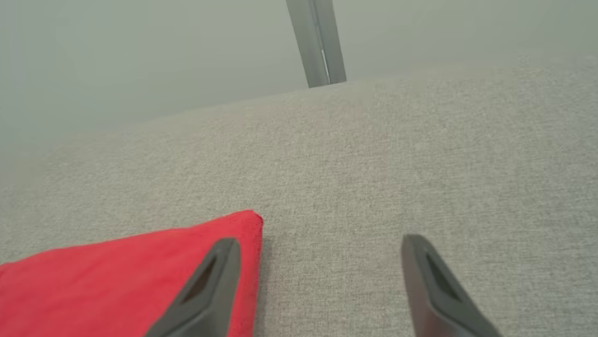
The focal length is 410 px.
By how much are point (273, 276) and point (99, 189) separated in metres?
0.21

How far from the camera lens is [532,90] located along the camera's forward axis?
12.32 inches

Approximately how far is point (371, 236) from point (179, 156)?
0.21 metres

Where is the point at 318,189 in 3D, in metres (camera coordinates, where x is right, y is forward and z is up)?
(0.013, 0.266, -0.014)

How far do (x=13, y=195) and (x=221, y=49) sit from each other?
460mm

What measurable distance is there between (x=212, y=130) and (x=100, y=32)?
52.8 centimetres

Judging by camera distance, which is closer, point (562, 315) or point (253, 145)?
point (562, 315)

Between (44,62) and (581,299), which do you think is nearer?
(581,299)

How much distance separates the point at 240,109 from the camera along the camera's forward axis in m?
0.44

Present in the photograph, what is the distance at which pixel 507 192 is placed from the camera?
223 mm

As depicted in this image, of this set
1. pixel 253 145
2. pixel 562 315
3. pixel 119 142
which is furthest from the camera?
pixel 119 142

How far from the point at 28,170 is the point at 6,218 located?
0.10 metres

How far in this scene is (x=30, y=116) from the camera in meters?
0.93

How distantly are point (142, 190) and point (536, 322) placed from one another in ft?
0.94

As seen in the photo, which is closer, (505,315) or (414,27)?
(505,315)

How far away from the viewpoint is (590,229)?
18.9 cm

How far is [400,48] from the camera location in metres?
0.72

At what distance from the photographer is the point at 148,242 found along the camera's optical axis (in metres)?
0.23

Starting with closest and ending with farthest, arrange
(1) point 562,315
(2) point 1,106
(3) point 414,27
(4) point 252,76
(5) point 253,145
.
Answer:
(1) point 562,315 < (5) point 253,145 < (3) point 414,27 < (4) point 252,76 < (2) point 1,106

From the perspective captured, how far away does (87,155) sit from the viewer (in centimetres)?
43.6

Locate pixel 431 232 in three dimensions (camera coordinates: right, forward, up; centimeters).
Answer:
(7.0, 21.1, -3.4)

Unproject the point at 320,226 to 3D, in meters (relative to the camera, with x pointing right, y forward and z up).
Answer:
(0.012, 0.236, -0.034)

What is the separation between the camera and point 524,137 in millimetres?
262
